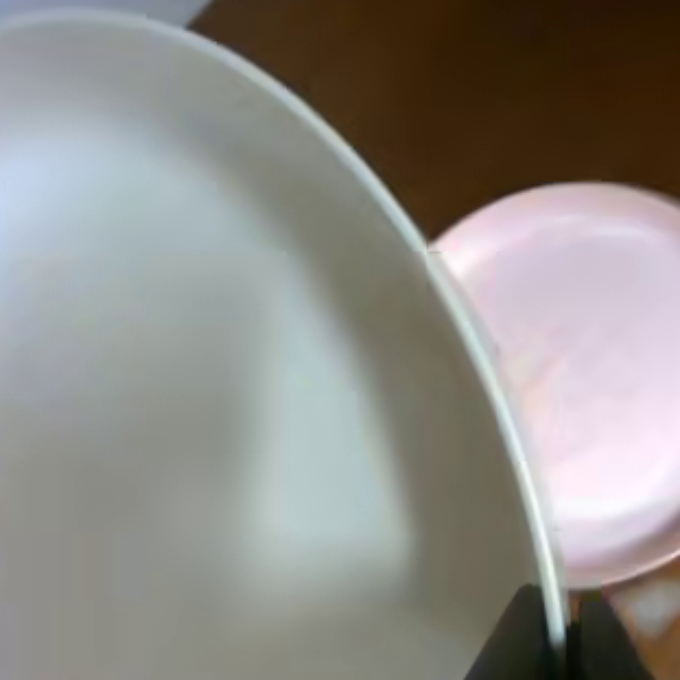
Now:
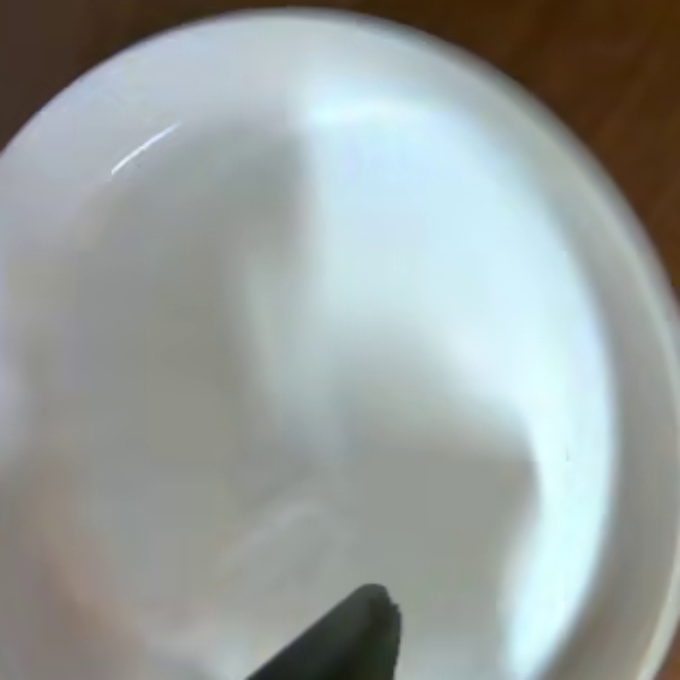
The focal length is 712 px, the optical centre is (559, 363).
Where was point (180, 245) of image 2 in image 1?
[514, 274]
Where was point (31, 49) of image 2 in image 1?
[429, 180]
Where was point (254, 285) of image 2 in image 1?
[552, 296]
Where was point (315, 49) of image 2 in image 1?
[603, 192]
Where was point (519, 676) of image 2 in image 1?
out of view
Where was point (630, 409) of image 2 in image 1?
out of view
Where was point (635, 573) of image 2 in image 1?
out of view
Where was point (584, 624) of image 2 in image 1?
out of view
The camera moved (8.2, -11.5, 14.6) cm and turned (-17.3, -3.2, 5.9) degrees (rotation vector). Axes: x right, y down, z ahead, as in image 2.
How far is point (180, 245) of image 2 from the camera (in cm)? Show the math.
In image 1: (514, 274)
Lens distortion: small
Corrected for the turn = (514, 274) rotated by (17.3, 3.2, -5.9) degrees = (530, 44)
Shift in x = 530 - 180 = 350 px
Pixels from centre = 530 - 559 = -29 px
Depth = (focal length · move right - pixels from centre · move ahead) / shift = (712 · 8.2 - (-29) · 14.6) / 350 = (5838.4 - (-423.4)) / 350 = 6261.8 / 350 = 17.9 cm
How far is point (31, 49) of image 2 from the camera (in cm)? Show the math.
In image 1: (429, 180)
Lens distortion: too large to triangulate
Estimated depth ≈ 19.6 cm
